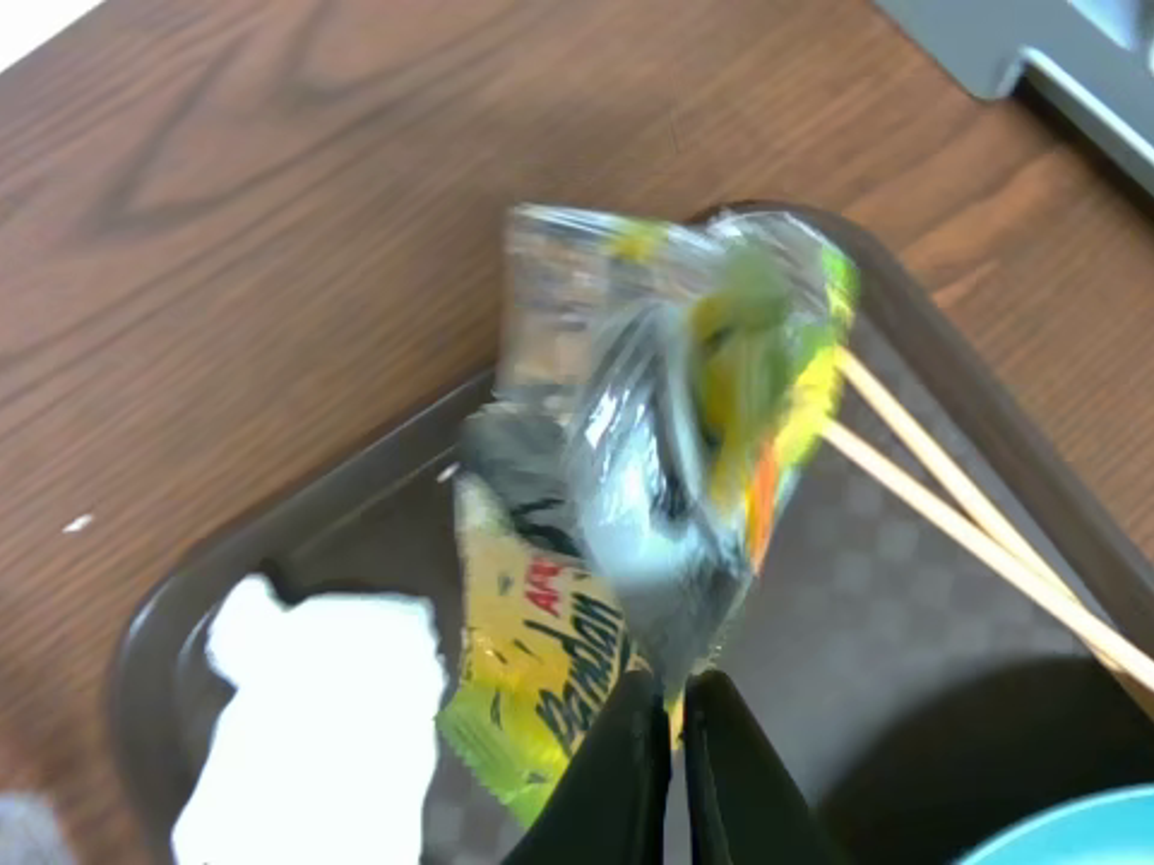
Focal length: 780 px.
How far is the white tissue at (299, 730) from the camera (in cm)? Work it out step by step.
True span ≈ 6.6 cm
Endpoints: (219, 720), (436, 749)
Span in the image = √((436 - 219)² + (749 - 720)²) = 219 px
Distance = focal length · true span / span in the image = 780 · 6.6 / 219 = 23.5 cm
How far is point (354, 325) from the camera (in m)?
0.29
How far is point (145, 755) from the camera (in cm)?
25.4
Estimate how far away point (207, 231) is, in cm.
30.8
